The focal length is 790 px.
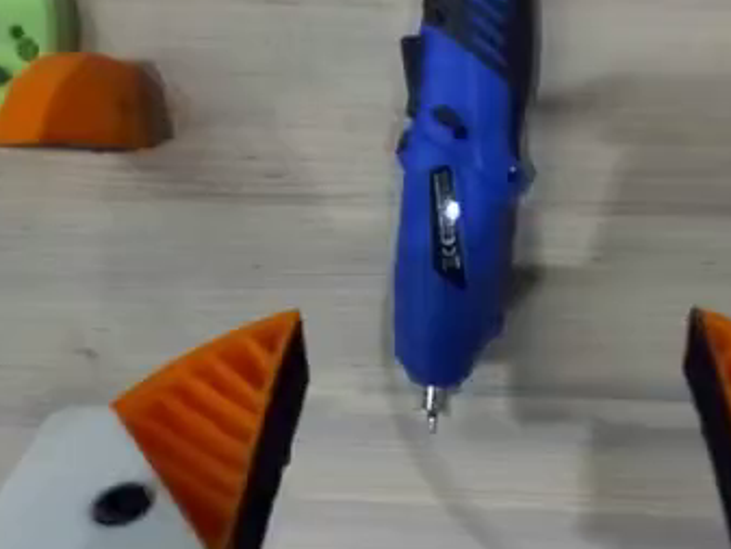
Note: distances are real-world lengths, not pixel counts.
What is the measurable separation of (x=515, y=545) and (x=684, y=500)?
0.09 meters

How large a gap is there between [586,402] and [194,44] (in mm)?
248

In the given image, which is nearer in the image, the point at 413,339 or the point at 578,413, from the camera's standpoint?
the point at 413,339

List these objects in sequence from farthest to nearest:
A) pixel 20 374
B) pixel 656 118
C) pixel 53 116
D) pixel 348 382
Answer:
pixel 20 374 > pixel 348 382 > pixel 656 118 > pixel 53 116

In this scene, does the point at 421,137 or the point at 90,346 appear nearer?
the point at 421,137

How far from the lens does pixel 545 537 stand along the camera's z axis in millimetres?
382

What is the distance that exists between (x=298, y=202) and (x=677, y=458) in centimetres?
21.9

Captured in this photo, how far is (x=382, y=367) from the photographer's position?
15.21 inches

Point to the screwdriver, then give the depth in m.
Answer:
(460,152), 0.325 m

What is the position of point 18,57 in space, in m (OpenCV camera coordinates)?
(-0.150, -0.095, 0.378)

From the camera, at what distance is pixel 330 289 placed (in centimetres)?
38.6

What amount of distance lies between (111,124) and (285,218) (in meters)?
0.08

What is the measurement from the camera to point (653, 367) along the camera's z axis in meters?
0.36

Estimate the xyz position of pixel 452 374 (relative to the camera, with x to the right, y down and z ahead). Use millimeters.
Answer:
(38, 43, 341)

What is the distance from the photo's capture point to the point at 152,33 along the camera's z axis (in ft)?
1.27

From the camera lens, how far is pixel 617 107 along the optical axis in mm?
349

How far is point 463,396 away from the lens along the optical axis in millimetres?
380

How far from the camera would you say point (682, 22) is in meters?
0.34
